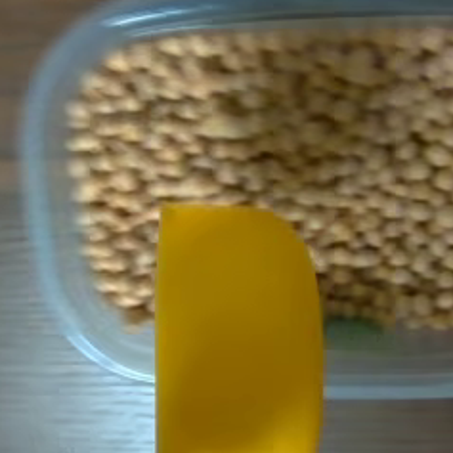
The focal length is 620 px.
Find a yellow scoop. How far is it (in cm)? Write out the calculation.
Location: (237, 301)
Endpoints: (157, 356), (322, 356)
Apparent size = 322 - 157 = 165 px
Physical size ≈ 3.2 cm
Depth = focal length · physical size / apparent size = 620 · 3.2 / 165 = 12.0 cm
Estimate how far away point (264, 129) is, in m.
0.187
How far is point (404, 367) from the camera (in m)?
0.193
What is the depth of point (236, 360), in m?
0.114
